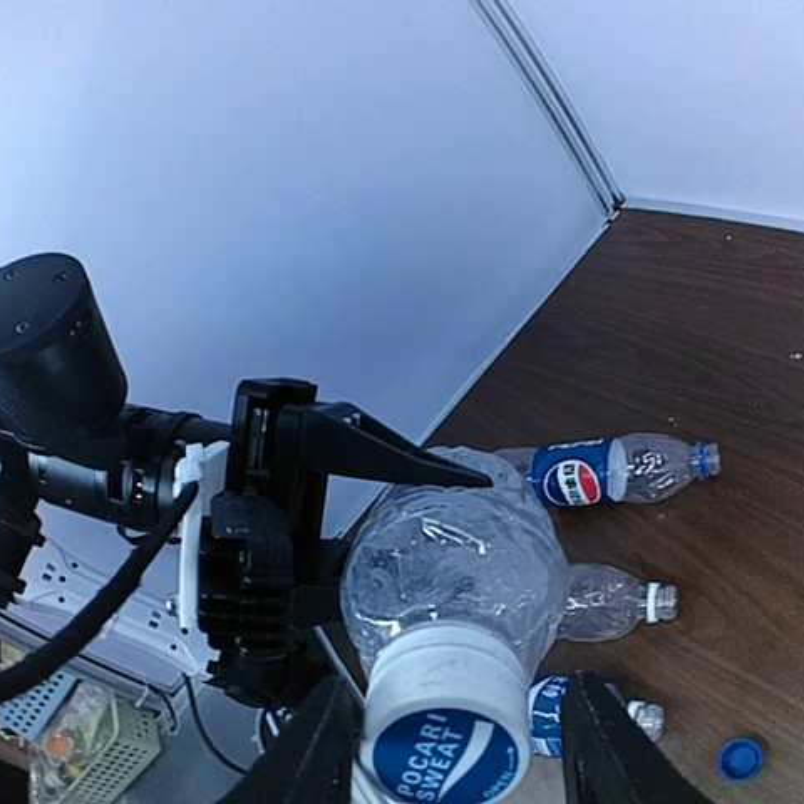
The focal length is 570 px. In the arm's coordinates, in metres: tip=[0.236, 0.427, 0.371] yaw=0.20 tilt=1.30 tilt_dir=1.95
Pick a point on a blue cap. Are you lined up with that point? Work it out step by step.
Blue cap: pixel (744, 754)
Where the gripper would land if lowered straight down: (458, 703)
Offset right in the picture ≈ 0.007 m
Offset up in the picture ≈ 0.026 m (measured in the arm's xy plane; from this camera angle, the point appears below the landing spot)
Picture right, in the arm's axes = (cos(yaw), sin(yaw)) = (cos(0.20), sin(0.20)) = (0.980, 0.199)
Picture up, in the arm's axes = (-sin(yaw), cos(yaw)) = (-0.199, 0.980)
Move = offset right · picture right + offset up · picture up = 0.007 · (0.980, 0.199) + 0.026 · (-0.199, 0.980) = (0.002, 0.027) m
New position = tip + move = (0.236, 0.427) + (0.002, 0.027) = (0.238, 0.454) m
Distance to move = √(0.002² + 0.027²) = 0.027 m
Lined up (within 0.02 m)? 0.027 ≥ 0.02, so no
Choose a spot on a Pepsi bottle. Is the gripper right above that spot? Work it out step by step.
Pepsi bottle: pixel (639, 468)
Where the gripper would land if lowered straight down: (458, 703)
Offset right in the picture ≈ -0.011 m (measured in the arm's xy plane; from this camera angle, the point appears right of the landing spot)
Offset up in the picture ≈ 0.273 m
Picture right, in the arm's axes = (cos(yaw), sin(yaw)) = (cos(0.20), sin(0.20)) = (0.980, 0.199)
Picture up, in the arm's axes = (-sin(yaw), cos(yaw)) = (-0.199, 0.980)
Move = offset right · picture right + offset up · picture up = -0.011 · (0.980, 0.199) + 0.273 · (-0.199, 0.980) = (-0.065, 0.265) m
New position = tip + move = (0.236, 0.427) + (-0.065, 0.265) = (0.171, 0.692) m
Distance to move = √((-0.065)² + 0.265²) = 0.273 m
Lined up (within 0.02 m)? 0.273 ≥ 0.02, so no
